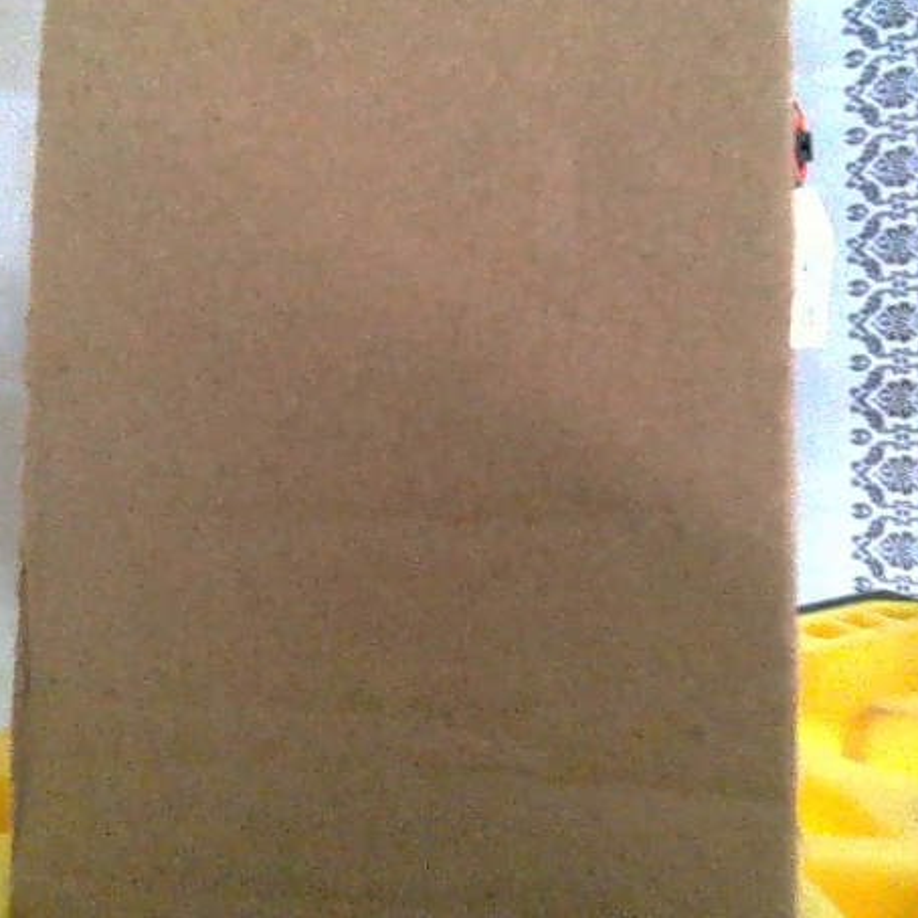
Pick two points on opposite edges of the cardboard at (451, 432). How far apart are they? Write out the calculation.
Real span: about 5.0 cm
Edges: (29, 432), (787, 432)
Span in the image = 787 - 29 = 758 px
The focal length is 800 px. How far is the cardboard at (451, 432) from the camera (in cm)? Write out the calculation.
Depth = focal length * real span / span in the image = 800 * 5.0 / 758 = 5.3 cm
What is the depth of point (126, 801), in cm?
5.2
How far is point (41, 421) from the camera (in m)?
0.05
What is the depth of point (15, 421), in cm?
14.4
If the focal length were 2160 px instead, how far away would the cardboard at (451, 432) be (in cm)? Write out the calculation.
Depth = focal length * real span / span in the image = 2160 * 5.0 / 758 = 14.2 cm
